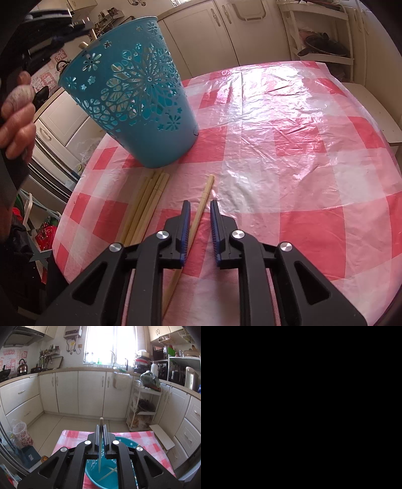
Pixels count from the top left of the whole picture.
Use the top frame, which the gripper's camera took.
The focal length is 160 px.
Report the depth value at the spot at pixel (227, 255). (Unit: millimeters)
69 mm
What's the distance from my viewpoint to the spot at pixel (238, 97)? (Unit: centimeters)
22 cm
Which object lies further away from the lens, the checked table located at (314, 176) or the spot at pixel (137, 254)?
The checked table located at (314, 176)
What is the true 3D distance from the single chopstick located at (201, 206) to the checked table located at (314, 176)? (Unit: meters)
0.11 m
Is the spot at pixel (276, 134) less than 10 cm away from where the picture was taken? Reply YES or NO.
NO
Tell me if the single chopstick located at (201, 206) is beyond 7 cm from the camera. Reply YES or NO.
YES
